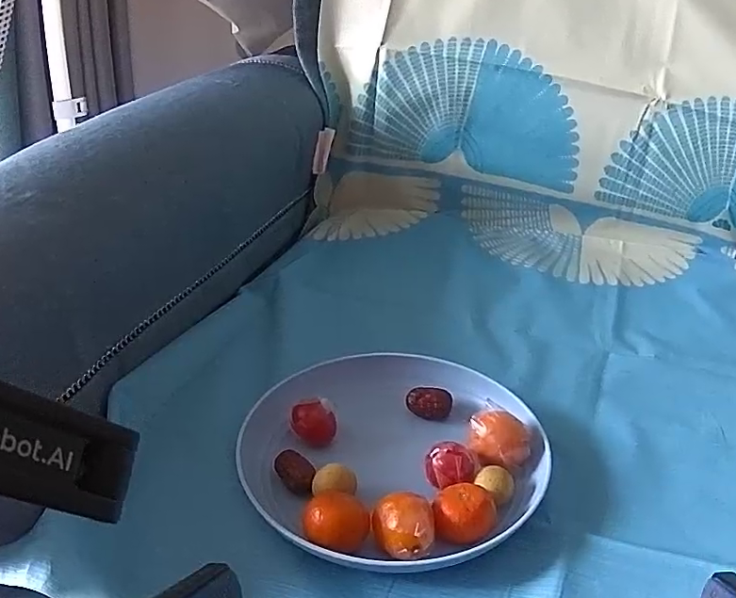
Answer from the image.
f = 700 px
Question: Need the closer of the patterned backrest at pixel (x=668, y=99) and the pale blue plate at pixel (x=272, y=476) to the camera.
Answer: pale blue plate

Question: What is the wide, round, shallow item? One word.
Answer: Plate

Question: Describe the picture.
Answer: A pale plate of oranges, dried dates and other small round items sits on a blue cloth-covered seat with a fan-patterned back, with dark gripper parts at the edges.

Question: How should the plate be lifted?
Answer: Grip it by the rim and keep it level so the round items don't roll off.

